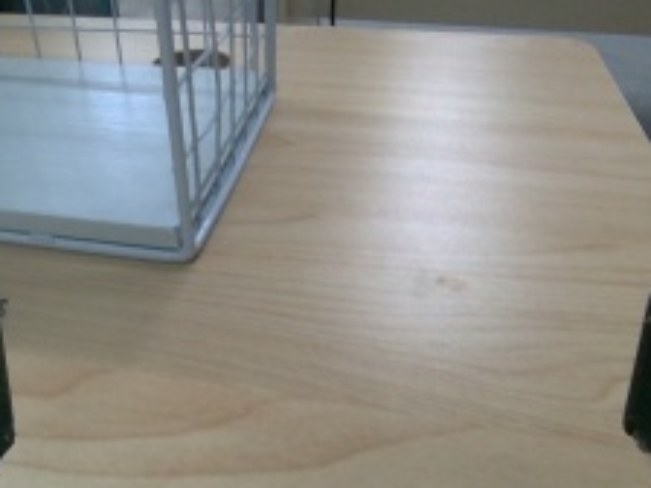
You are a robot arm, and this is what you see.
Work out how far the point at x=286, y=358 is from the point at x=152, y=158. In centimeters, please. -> 11.9 centimeters
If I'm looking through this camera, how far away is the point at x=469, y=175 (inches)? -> 11.3 inches
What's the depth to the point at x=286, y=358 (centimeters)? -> 19.3 centimeters
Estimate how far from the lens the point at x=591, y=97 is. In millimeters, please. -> 359 millimeters
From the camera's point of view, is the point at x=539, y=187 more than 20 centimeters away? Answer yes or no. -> yes
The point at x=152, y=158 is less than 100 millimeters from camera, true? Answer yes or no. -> no
